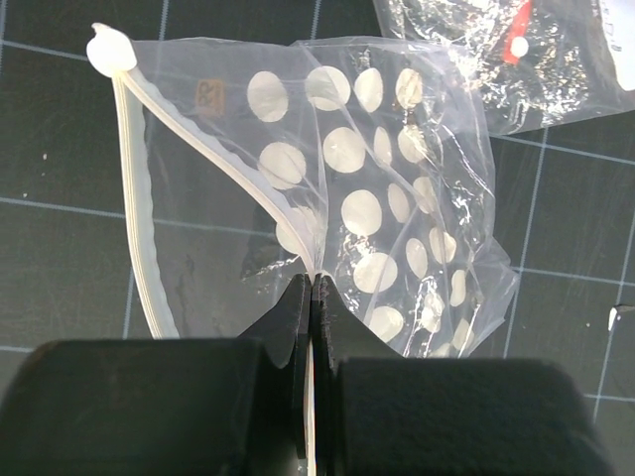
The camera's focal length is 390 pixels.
Q1. which of point [295, 322] and point [520, 211] does the camera see from farther away
Answer in JSON.
A1. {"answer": "point [520, 211]"}

Q2. Tell me the distance from the viewpoint to point [221, 35]. Measure in inches. Answer in JSON.
A2. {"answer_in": 11}

Q3. Report the depth value at point [495, 253]. Measure in inches. Answer in JSON.
A3. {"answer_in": 13}

Q4. Does point [370, 218] fall at a range of less than 5.6 inches from the camera? Answer in JSON.
A4. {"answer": false}

